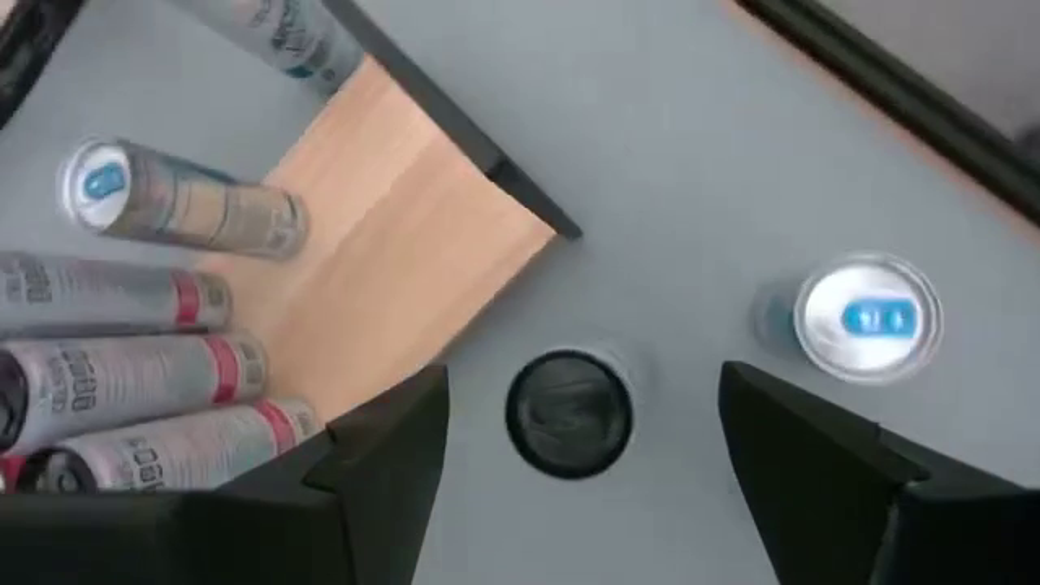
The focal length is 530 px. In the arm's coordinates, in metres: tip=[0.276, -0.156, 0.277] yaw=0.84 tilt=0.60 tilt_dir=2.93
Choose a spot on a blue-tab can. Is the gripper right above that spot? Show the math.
Blue-tab can: pixel (868, 309)
Spot straight below the gripper: (636, 382)
Offset right in the picture ≈ 0.091 m
Offset up in the picture ≈ 0.029 m
Picture right, in the arm's axes = (cos(yaw), sin(yaw)) = (cos(0.84), sin(0.84)) = (0.667, 0.745)
Picture up, in the arm's axes = (-sin(yaw), cos(yaw)) = (-0.745, 0.667)
Move = offset right × picture right + offset up × picture up = 0.091 × (0.667, 0.745) + 0.029 × (-0.745, 0.667) = (0.039, 0.087) m
Goal = tip + move = (0.276, -0.156) + (0.039, 0.087) = (0.315, -0.069) m
Distance to move = √(0.039² + 0.087²) = 0.095 m
Lined up (within 0.02 m)? 0.095 ≥ 0.02, so no
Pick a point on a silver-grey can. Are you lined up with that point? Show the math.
Silver-grey can: pixel (70, 298)
Spot straight below the gripper: (636, 382)
Offset right in the picture ≈ -0.314 m
Offset up in the picture ≈ 0.045 m
Picture right, in the arm's axes = (cos(yaw), sin(yaw)) = (cos(0.84), sin(0.84)) = (0.667, 0.745)
Picture up, in the arm's axes = (-sin(yaw), cos(yaw)) = (-0.745, 0.667)
Move = offset right × picture right + offset up × picture up = -0.314 × (0.667, 0.745) + 0.045 × (-0.745, 0.667) = (-0.243, -0.204) m
Goal = tip + move = (0.276, -0.156) + (-0.243, -0.204) = (0.033, -0.360) m
Distance to move = √((-0.243)² + (-0.204)²) = 0.317 m
Lined up (within 0.02 m)? 0.317 ≥ 0.02, so no
